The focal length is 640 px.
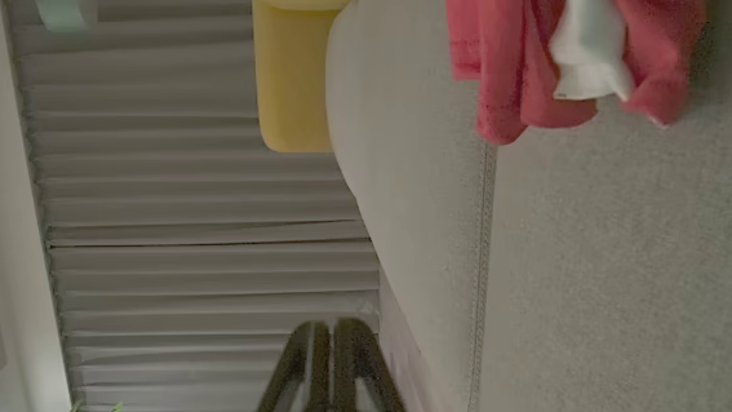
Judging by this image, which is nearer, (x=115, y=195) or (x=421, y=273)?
(x=421, y=273)

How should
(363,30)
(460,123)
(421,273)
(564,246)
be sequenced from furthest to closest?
(363,30)
(421,273)
(460,123)
(564,246)

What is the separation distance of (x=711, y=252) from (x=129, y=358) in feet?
13.617

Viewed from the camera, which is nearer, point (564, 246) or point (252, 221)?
point (564, 246)

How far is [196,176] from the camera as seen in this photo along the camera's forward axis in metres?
3.706

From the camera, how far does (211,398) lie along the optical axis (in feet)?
13.103

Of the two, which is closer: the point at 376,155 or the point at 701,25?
the point at 701,25

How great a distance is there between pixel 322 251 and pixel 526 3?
3681 mm

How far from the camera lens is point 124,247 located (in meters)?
3.750

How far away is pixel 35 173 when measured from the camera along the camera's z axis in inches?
142.97

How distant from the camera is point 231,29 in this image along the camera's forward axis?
11.724 feet

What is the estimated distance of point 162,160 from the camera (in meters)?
3.675

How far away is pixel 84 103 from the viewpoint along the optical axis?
3576 millimetres

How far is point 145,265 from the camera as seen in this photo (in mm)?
3785

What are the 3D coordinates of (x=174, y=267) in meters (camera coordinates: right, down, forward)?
(-1.162, 0.374, 3.803)

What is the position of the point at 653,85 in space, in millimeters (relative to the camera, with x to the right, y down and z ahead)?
(76, -31, 180)

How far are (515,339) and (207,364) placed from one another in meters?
3.889

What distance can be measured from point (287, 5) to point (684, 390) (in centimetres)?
242.1

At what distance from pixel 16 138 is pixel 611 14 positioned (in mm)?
3927

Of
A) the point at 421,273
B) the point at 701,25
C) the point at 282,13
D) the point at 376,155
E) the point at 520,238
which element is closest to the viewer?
the point at 701,25

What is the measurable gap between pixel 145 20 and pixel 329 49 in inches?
58.84

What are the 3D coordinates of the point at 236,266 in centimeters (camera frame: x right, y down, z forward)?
(-78.8, 36.9, 383.8)

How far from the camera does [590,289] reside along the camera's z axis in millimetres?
253
